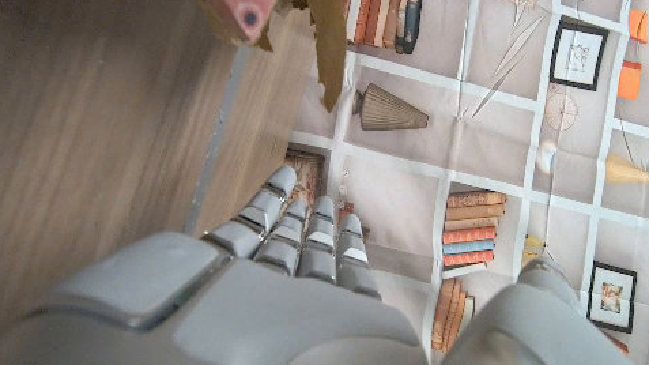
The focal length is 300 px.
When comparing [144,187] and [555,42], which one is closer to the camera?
[144,187]

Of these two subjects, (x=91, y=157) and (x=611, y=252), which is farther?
(x=611, y=252)

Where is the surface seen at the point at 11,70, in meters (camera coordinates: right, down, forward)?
(-0.094, -0.031, 0.107)

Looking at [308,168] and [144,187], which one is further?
[308,168]

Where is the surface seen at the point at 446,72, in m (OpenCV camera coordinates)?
(0.222, -0.180, 0.534)

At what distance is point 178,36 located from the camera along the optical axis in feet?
0.59

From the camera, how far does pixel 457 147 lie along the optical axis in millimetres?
522

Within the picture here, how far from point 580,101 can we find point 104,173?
2.291 feet

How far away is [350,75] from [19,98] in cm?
47.2

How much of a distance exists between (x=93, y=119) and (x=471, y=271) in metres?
0.53

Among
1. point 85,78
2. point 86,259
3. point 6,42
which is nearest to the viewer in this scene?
point 6,42

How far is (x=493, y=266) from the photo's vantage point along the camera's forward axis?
0.50m

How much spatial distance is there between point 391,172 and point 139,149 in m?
0.41

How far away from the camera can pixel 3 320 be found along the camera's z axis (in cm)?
12.3

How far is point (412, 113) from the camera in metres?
0.53

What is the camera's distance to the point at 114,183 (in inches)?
6.31

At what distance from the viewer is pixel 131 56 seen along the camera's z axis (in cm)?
15.1

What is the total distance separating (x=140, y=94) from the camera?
0.16 m

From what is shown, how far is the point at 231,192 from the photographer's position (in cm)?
32.1

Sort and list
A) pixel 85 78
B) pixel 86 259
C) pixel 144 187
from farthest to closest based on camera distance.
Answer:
pixel 144 187 > pixel 86 259 > pixel 85 78

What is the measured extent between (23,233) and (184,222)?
117mm

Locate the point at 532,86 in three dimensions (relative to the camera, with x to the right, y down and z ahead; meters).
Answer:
(0.384, -0.162, 0.526)
